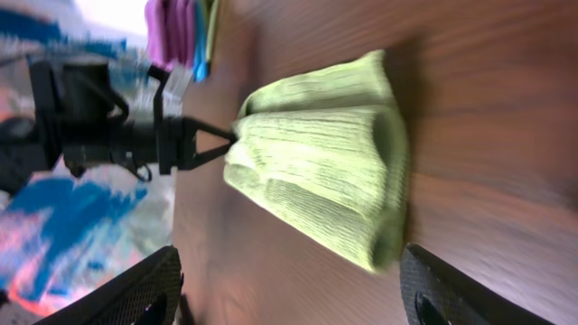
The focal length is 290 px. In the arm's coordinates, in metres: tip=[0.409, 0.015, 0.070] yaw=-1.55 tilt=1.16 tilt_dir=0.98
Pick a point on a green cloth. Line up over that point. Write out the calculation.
Green cloth: pixel (316, 159)
Going straight down, the gripper lands at: (445, 249)
Gap right in the image ≈ -0.082 m
Gap up in the image ≈ 0.051 m
Image right, in the arm's axes = (cos(yaw), sin(yaw)) = (cos(-1.55), sin(-1.55)) = (0.021, -1.000)
Image up, in the arm's axes = (-sin(yaw), cos(yaw)) = (1.000, 0.021)
Move = gap right × image right + gap up × image up = -0.082 × (0.021, -1.000) + 0.051 × (1.000, 0.021) = (0.049, 0.083) m
Goal = tip + move = (0.409, 0.015) + (0.049, 0.083) = (0.458, 0.098) m
Distance to move = √(0.049² + 0.083²) = 0.096 m
Lined up already (within 0.02 m)? 0.096 ≥ 0.02, so no
